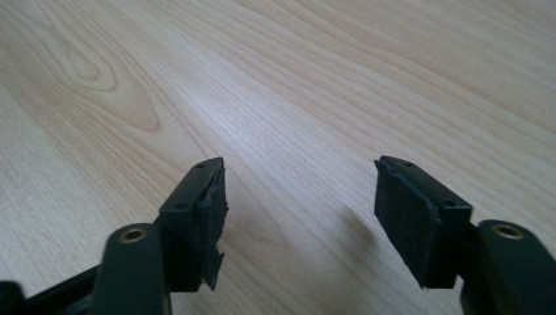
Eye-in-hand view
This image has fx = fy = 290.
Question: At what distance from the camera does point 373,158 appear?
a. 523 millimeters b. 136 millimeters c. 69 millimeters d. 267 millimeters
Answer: b.

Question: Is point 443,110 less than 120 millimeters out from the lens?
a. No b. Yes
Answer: a.

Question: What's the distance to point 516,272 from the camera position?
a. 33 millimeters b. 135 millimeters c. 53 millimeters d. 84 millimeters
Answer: c.

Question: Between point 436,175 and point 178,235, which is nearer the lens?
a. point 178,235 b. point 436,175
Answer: a.

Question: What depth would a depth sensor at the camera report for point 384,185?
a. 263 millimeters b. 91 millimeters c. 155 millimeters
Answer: b.

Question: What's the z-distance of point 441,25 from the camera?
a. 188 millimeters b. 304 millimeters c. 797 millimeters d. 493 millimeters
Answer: a.

